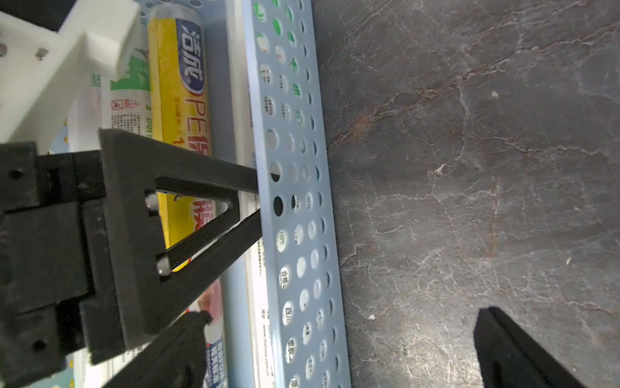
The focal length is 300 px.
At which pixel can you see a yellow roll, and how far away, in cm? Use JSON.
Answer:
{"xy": [180, 89], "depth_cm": 22.5}

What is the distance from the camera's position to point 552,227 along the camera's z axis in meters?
0.143

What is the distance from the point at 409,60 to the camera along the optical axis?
0.174m

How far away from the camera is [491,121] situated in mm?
154

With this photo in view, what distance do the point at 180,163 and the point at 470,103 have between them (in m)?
0.151

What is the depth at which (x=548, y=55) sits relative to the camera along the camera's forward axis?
139mm

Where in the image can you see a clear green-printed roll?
(236, 64)

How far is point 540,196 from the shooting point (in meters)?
0.145

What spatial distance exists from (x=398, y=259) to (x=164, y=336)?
13.2 centimetres

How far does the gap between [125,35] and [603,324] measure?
259 mm

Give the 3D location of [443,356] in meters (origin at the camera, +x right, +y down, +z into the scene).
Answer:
(0.076, 0.085, 0.173)

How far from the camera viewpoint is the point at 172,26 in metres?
0.226

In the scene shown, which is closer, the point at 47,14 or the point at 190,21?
the point at 47,14

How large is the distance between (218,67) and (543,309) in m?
0.267

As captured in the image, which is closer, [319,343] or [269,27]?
[269,27]

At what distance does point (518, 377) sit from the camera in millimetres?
69

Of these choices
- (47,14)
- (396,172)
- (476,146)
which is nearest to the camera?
(47,14)

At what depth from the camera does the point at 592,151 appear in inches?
5.23

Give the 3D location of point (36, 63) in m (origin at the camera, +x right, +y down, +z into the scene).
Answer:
(-0.112, -0.051, 0.132)
